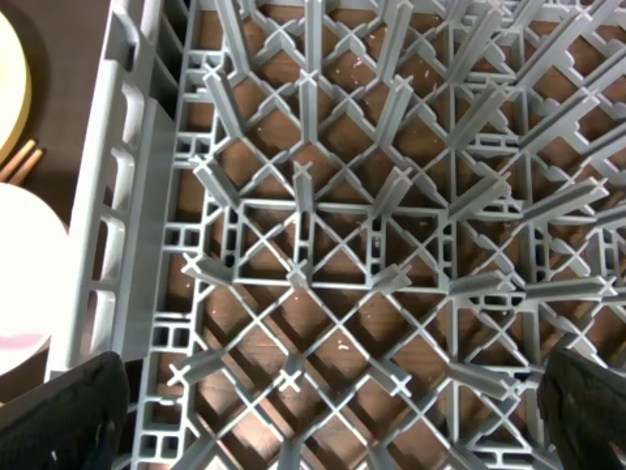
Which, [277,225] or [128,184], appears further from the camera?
[277,225]

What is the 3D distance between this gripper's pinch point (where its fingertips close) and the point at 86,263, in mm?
159

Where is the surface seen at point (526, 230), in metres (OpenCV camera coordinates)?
(0.152, -0.003, 0.296)

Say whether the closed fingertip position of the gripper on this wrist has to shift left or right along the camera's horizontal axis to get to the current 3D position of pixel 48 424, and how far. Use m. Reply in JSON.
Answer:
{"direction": "left", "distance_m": 0.047}

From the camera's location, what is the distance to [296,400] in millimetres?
284

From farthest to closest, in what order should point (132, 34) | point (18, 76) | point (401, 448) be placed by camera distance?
point (18, 76)
point (401, 448)
point (132, 34)

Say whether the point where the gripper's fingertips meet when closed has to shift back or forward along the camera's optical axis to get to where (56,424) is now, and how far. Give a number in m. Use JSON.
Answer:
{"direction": "back", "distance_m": 0.022}

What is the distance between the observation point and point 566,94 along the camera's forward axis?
0.319 m

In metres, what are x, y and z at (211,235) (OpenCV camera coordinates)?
(-0.070, 0.000, 0.299)

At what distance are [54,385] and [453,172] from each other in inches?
11.02

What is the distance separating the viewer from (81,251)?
20.4 cm

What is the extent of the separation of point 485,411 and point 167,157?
277 mm

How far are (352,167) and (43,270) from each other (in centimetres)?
22.8

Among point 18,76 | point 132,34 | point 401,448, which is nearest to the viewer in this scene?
point 132,34

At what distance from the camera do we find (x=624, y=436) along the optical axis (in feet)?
0.226

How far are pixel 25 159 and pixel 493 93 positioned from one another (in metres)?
0.326

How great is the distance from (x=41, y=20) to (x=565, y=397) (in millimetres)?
420

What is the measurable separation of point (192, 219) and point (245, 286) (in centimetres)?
6.1

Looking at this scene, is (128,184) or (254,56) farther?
(254,56)

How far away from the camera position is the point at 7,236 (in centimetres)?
29.1

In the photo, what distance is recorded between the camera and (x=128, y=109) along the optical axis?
25.5 cm

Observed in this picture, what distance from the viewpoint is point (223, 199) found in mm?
274

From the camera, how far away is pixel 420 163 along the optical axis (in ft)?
1.021

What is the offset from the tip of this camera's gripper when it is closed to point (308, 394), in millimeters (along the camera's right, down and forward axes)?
(-6, 73, 189)

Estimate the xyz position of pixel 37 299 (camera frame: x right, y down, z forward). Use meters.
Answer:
(-0.190, 0.044, 0.295)

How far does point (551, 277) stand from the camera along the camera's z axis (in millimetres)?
291

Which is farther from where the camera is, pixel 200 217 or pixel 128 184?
pixel 200 217
